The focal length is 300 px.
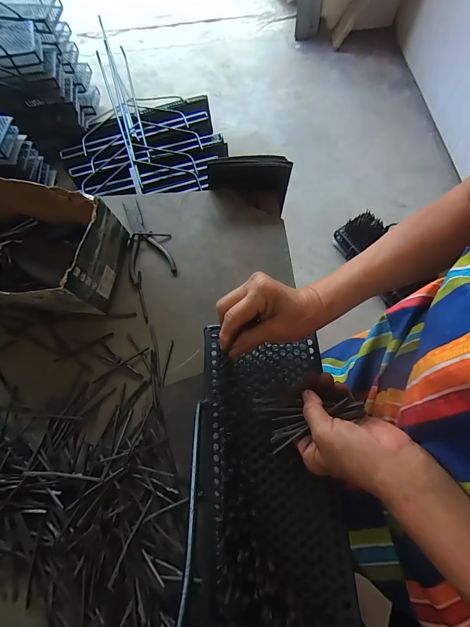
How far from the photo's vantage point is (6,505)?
0.39m

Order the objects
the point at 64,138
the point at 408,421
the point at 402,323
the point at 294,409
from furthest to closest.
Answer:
1. the point at 64,138
2. the point at 402,323
3. the point at 294,409
4. the point at 408,421

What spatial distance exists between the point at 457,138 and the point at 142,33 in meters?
2.02

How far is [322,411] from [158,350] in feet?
0.93

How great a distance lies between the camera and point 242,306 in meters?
0.30

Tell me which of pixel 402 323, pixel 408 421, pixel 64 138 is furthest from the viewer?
pixel 64 138

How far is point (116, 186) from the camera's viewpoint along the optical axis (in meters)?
1.18

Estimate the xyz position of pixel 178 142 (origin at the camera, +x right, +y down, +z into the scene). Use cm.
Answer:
(-23.6, -71.3, 125.8)

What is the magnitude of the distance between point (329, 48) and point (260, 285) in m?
2.07

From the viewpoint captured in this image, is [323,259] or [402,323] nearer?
[402,323]

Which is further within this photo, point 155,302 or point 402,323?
point 155,302

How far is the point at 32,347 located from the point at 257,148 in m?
1.40

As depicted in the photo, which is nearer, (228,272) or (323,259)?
(228,272)

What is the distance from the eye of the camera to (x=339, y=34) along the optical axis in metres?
1.55

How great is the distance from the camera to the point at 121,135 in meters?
1.29

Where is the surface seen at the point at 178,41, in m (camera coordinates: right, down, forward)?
(-0.361, -1.728, 1.921)

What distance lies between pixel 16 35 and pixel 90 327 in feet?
5.13

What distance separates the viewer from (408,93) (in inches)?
57.80

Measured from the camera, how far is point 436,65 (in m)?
1.28

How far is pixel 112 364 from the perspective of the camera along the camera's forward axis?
475mm

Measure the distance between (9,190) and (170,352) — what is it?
1.224ft

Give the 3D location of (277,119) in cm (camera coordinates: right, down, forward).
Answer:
(21.1, -97.2, 151.6)

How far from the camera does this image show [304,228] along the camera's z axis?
3.988 ft
